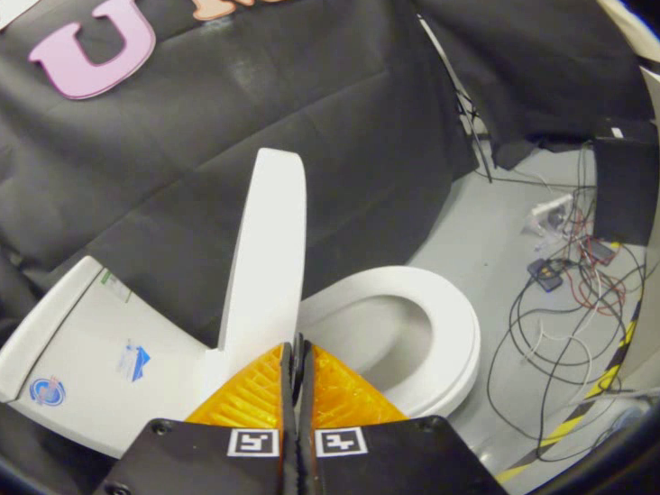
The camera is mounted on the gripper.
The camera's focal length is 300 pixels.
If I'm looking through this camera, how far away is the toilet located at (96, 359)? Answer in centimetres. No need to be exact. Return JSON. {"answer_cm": 27}
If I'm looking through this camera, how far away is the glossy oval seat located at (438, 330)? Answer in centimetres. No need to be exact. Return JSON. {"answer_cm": 35}
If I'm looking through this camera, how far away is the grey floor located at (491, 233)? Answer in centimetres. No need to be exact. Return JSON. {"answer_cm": 97}
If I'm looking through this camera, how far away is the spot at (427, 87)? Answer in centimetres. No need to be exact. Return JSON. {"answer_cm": 86}
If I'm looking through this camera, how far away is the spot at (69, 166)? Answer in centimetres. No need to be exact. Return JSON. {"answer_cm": 45}
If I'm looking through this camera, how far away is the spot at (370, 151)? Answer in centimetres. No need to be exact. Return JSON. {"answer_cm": 81}
